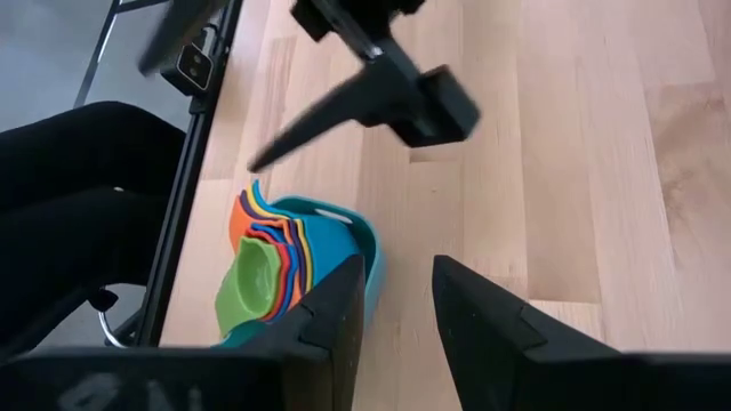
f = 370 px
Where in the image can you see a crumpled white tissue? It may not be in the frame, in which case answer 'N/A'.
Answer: N/A
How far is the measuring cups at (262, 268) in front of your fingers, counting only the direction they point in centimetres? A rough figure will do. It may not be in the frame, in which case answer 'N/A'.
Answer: 14
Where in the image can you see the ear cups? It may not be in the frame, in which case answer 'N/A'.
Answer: N/A
